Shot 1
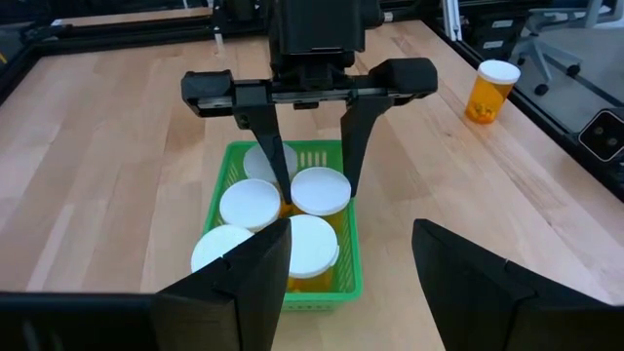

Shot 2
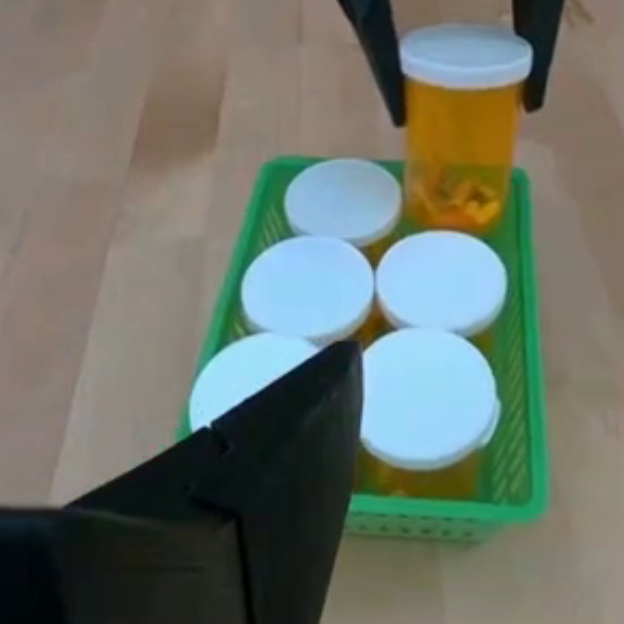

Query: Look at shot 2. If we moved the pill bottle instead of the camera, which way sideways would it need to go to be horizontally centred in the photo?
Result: left
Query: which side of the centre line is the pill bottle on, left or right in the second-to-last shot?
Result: right
